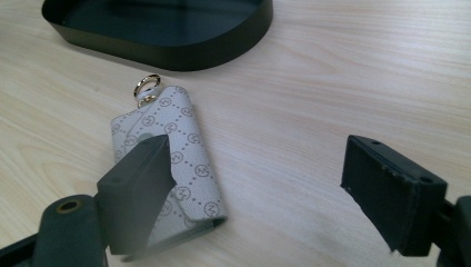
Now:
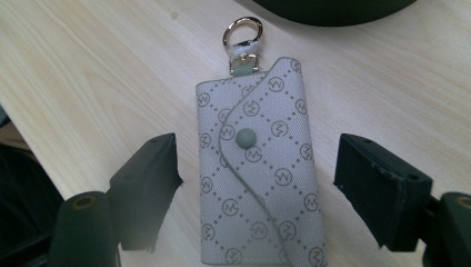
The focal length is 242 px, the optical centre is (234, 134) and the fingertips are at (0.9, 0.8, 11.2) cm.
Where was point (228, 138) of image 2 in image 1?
[131, 144]
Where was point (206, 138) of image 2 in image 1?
[118, 154]
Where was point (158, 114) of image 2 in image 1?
[84, 159]
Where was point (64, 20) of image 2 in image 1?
[2, 114]
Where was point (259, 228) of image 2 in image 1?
[164, 204]
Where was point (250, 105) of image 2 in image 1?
[147, 118]
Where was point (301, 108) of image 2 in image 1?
[186, 112]
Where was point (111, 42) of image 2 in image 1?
[44, 119]
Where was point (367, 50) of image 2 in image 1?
[235, 75]
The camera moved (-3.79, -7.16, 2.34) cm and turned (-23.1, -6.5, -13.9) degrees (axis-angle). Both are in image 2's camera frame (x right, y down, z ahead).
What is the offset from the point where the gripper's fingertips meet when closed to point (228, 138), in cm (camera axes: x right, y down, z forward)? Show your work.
Same point in image 1: (131, 144)
Lens distortion: small
Corrected for the turn = (131, 144) rotated by (23.1, 6.5, 13.9) degrees = (168, 21)
Disparity in y = 21 - 138 = -117 px
Pixels from centre = 21 - 134 = -113 px
Depth = (focal length * move down - pixels from centre * move ahead) / disparity = (242 * (-7.16) - (-113) * 2.34) / (-117) = (-1732.72 - (-264.42)) / (-117) = -1468.3 / (-117) = 12.5 cm
Right of the camera = (x - centre x) * depth / focal length = (228 - 234) * 12.5 / 242 = -0.3 cm
Down from the camera = (y - centre y) * depth / focal length = (138 - 134) * 12.5 / 242 = 0.2 cm
From the fingertips = (right, down, depth) - fingertips = (-0.3, 0.2, 12.5) - (0.9, 0.8, 11.2) = (-1.2, -0.6, 1.3) cm
Would closing now pinch that exact spot? maybe
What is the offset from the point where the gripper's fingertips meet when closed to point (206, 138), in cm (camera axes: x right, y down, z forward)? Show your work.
Same point in image 1: (118, 154)
Lens distortion: small
Corrected for the turn = (118, 154) rotated by (23.1, 6.5, 13.9) degrees = (154, 29)
Disparity in y = 29 - 138 = -109 px
Pixels from centre = 29 - 134 = -105 px
Depth = (focal length * move down - pixels from centre * move ahead) / disparity = (242 * (-7.16) - (-105) * 2.34) / (-109) = (-1732.72 - (-245.7)) / (-109) = -1487.02 / (-109) = 13.6 cm
Right of the camera = (x - centre x) * depth / focal length = (206 - 234) * 13.6 / 242 = -1.6 cm
Down from the camera = (y - centre y) * depth / focal length = (138 - 134) * 13.6 / 242 = 0.2 cm
From the fingertips = (right, down, depth) - fingertips = (-1.6, 0.2, 13.6) - (0.9, 0.8, 11.2) = (-2.5, -0.6, 2.4) cm
Would closing now pinch that exact spot? no
